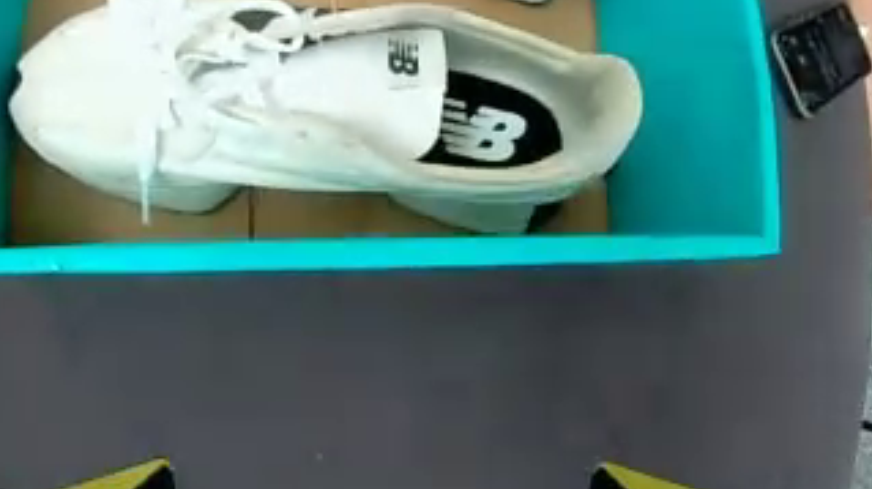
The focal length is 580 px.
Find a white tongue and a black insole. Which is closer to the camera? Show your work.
White tongue: at (378, 86), depth ≈ 20.8 cm
Black insole: at (498, 127), depth ≈ 27.1 cm
Compare the depths: 20.8 < 27.1
Closer: white tongue
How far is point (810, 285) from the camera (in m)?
0.363
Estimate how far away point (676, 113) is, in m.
0.257
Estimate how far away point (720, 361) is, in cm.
35.0
